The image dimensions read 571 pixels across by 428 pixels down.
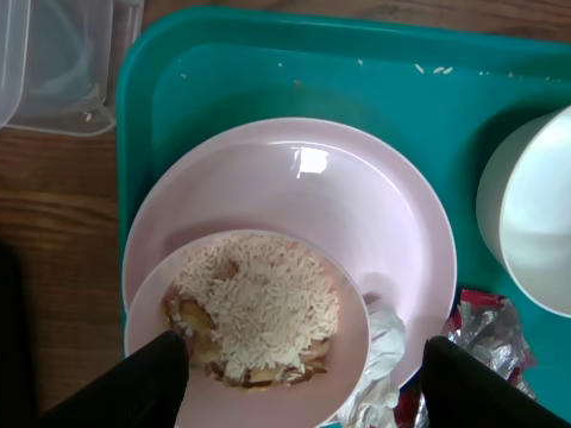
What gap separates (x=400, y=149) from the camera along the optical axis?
0.731ft

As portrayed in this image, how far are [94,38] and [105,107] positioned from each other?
0.035 m

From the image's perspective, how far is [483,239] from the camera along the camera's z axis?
0.237 metres

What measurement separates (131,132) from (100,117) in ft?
0.080

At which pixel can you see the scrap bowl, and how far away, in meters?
[252, 316], 0.211 meters

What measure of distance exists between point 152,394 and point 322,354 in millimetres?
159

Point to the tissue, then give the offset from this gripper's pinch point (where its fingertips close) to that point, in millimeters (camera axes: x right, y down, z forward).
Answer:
(383, 354), offset (51, 45, 119)

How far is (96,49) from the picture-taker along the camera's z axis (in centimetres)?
20.5

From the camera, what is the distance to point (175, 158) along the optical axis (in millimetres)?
218

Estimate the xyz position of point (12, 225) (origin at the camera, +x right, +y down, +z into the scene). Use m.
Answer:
(-0.155, 0.006, 0.226)

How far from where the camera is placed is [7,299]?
0.217m

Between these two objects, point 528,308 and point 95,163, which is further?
point 528,308

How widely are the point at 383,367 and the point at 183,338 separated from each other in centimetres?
11.5

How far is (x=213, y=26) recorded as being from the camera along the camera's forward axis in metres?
0.195

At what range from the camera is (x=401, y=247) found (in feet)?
0.753

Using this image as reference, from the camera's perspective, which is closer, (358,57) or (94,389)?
(94,389)

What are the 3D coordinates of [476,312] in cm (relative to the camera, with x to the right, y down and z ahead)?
(11.7, 6.0, 23.0)

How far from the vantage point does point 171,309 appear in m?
0.219

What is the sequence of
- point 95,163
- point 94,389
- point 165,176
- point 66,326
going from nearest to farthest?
point 94,389
point 165,176
point 95,163
point 66,326
